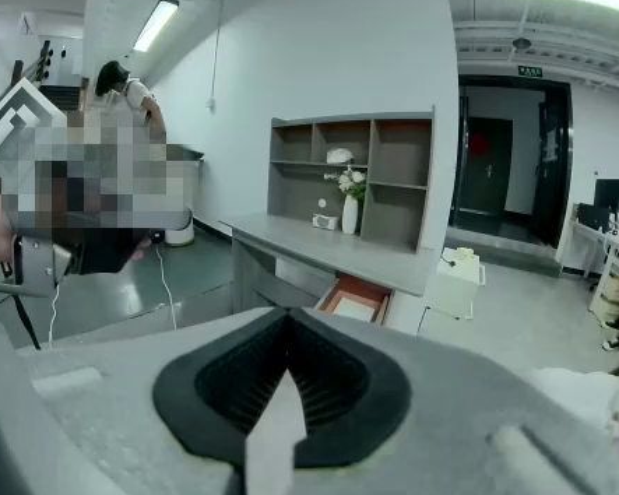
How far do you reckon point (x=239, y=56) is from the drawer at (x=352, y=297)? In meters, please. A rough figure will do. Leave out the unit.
1.93
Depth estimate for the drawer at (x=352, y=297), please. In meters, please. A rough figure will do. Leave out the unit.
0.77
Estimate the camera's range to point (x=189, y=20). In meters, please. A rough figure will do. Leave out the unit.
1.42
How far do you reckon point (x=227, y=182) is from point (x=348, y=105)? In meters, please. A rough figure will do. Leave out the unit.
1.21
